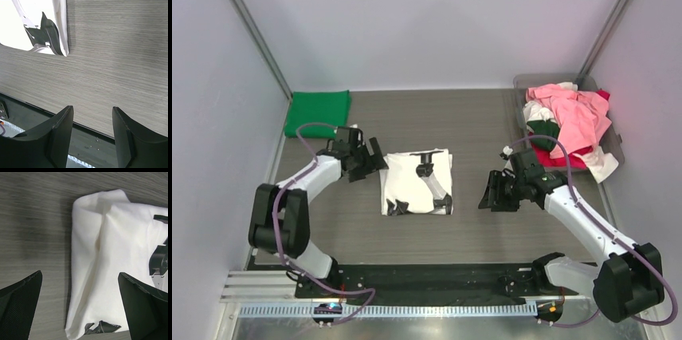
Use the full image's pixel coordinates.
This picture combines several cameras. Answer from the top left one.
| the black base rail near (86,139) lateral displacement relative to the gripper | 15 millimeters left |
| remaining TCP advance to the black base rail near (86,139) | 46 millimeters |
